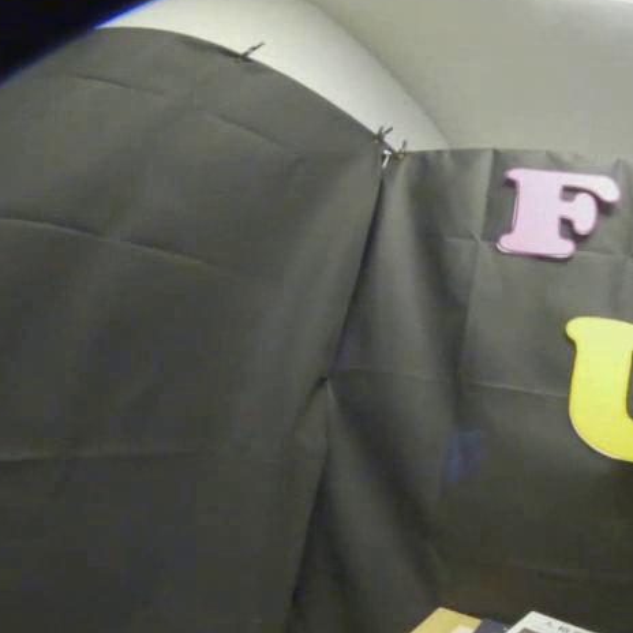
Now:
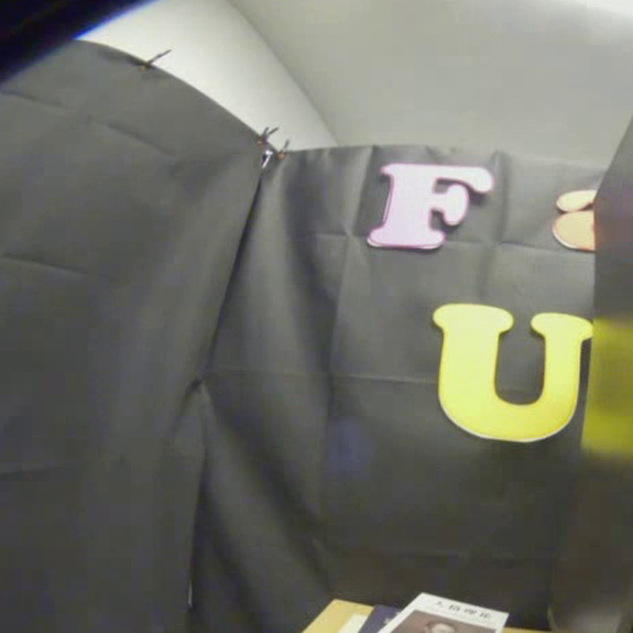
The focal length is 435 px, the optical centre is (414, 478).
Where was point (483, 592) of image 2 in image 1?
[595, 616]
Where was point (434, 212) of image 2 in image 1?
[563, 220]
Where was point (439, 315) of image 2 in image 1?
[572, 328]
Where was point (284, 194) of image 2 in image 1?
[408, 194]
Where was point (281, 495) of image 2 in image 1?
[400, 499]
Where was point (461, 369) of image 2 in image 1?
[593, 384]
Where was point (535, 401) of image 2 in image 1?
out of view
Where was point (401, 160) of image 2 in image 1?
[525, 165]
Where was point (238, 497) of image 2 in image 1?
[356, 497]
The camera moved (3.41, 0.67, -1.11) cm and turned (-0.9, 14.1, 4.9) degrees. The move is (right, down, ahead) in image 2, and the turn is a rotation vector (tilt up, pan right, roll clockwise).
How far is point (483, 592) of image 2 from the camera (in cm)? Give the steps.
Match in image 1: (595, 616)
Lens distortion: too large to triangulate
Estimated depth ≈ 84.5 cm
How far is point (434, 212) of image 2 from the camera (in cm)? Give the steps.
Match in image 1: (563, 220)
Lens distortion: too large to triangulate
Estimated depth ≈ 83.1 cm
